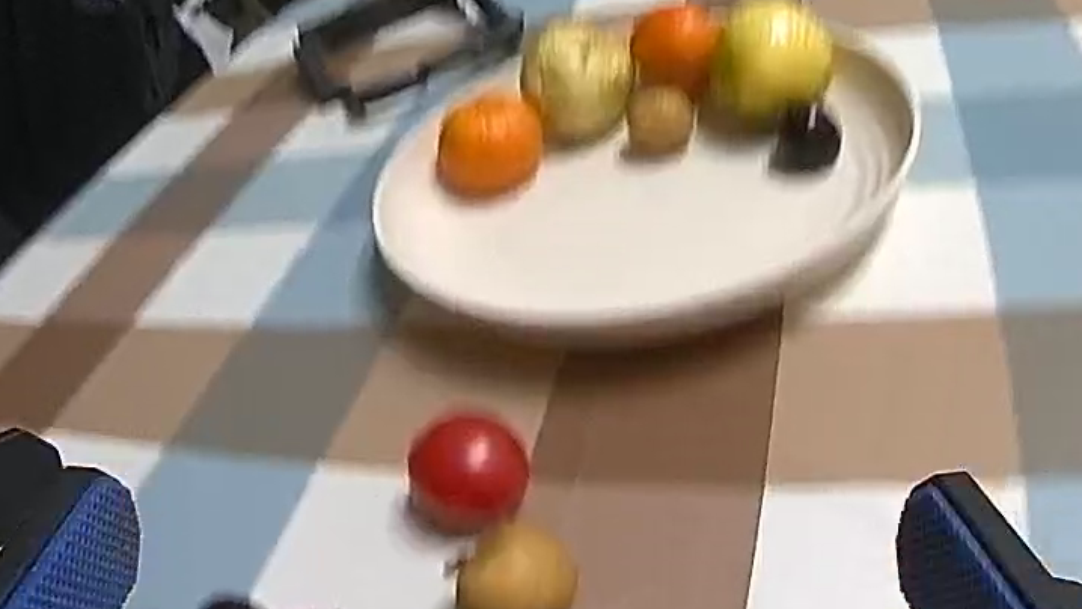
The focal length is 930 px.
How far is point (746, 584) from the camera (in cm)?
20.1
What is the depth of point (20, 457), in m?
0.158
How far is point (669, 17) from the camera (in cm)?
37.3
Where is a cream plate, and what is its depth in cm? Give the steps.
Location: (612, 249)
Edge pixels: (375, 219), (901, 182)
Size in the image = √((901 − 375)² + (219 − 182)²) = 527 px
Actual size ≈ 18.6 cm
Distance = focal length × actual size ÷ size in the image = 930 × 18.6 ÷ 527 = 32.8 cm
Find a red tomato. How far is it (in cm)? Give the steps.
Location: (470, 474)
Edge pixels: (409, 473), (529, 473)
Size in the image = 529 − 409 = 120 px
Actual size ≈ 3.1 cm
Distance = focal length × actual size ÷ size in the image = 930 × 3.1 ÷ 120 = 24.0 cm
